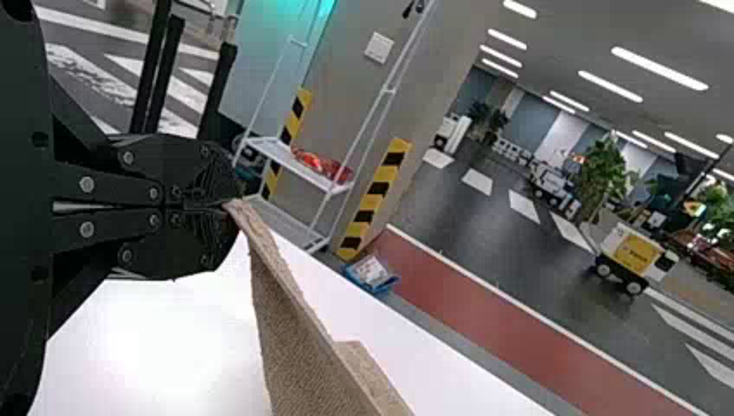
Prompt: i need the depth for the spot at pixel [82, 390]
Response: Roughly 27 cm

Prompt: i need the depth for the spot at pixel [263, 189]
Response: Roughly 236 cm

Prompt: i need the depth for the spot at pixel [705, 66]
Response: Roughly 427 cm

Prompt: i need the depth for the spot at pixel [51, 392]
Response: Roughly 26 cm

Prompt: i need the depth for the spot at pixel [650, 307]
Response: Roughly 445 cm

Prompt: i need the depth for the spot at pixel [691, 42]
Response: Roughly 389 cm

